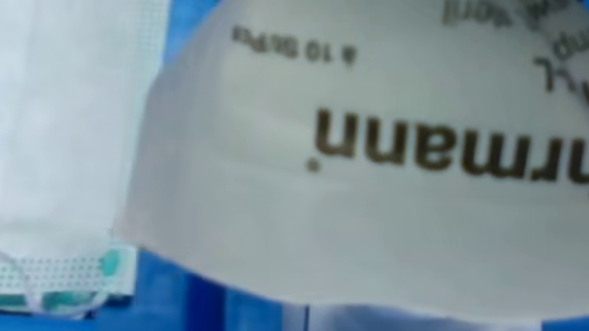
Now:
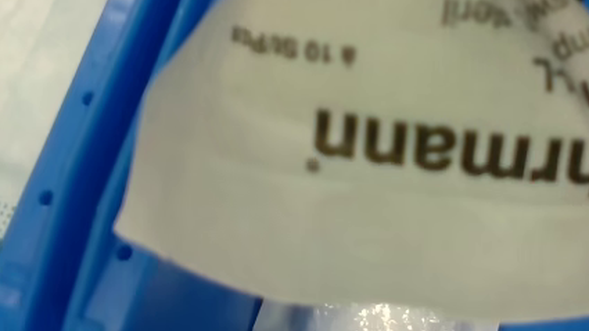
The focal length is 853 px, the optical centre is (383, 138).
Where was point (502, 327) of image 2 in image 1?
hidden
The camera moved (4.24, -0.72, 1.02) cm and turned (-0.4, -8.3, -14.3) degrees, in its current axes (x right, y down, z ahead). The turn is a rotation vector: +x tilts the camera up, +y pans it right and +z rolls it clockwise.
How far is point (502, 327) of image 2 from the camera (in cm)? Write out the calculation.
Match in image 1: hidden, so can't triangulate
Estimated depth ≈ 25.4 cm
